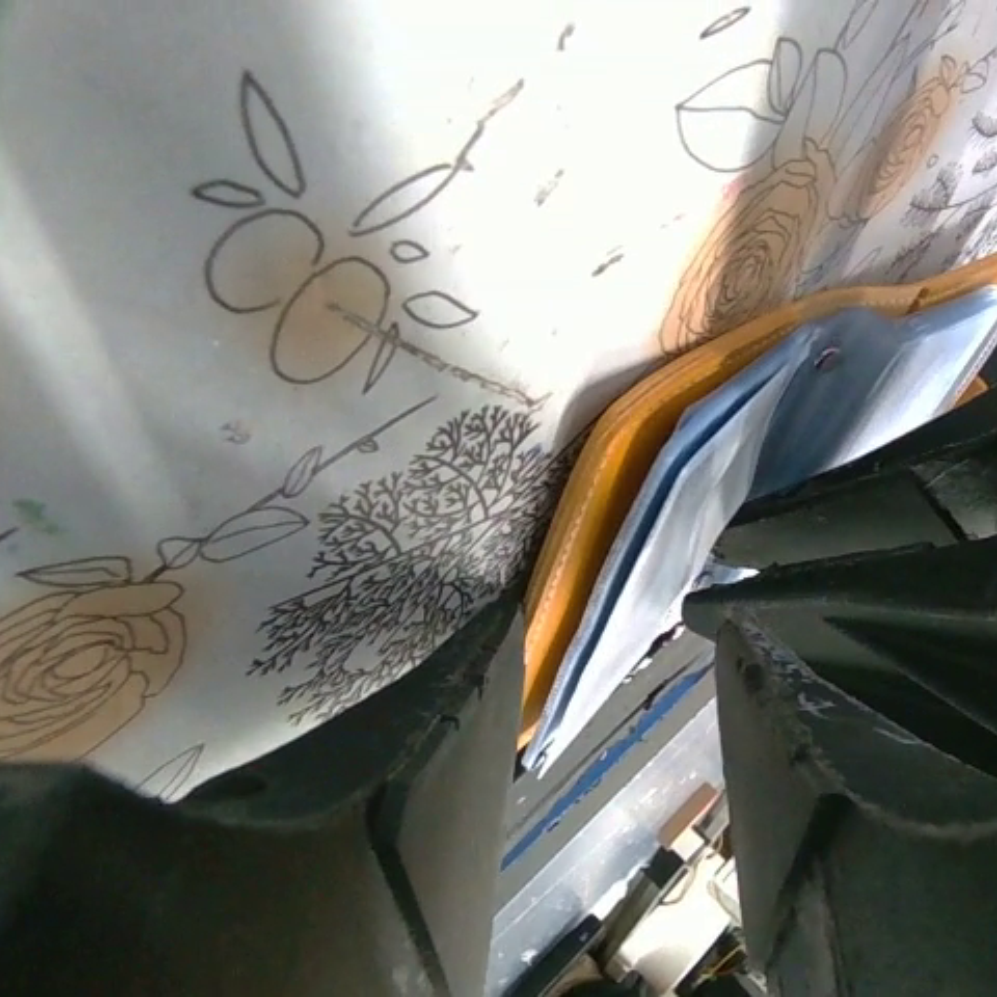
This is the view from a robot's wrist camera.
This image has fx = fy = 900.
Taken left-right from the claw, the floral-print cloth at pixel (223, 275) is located 2.8 centimetres left.
